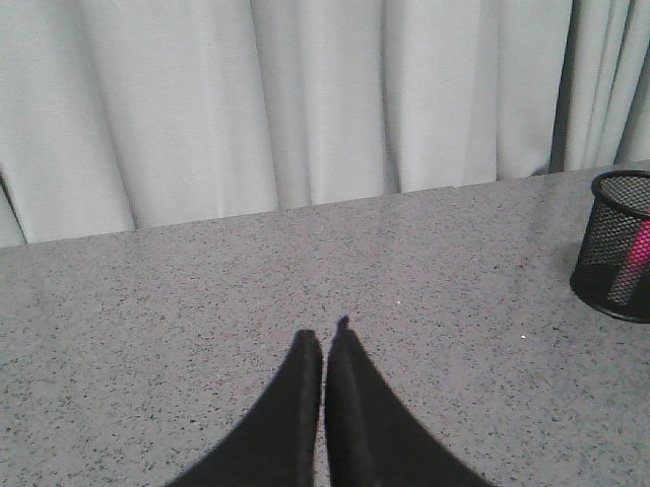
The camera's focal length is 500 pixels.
i need the depth for the surface at (465, 379)
Report lengths in cm. Leave out the unit.
Answer:
35.3
How far does the camera sit from the surface at (574, 180)? Report lengths in cm. Leave out the unit.
Answer:
63.5
the surface at (343, 345) or the surface at (394, 238) nearer to camera
Answer:
surface at (343, 345)
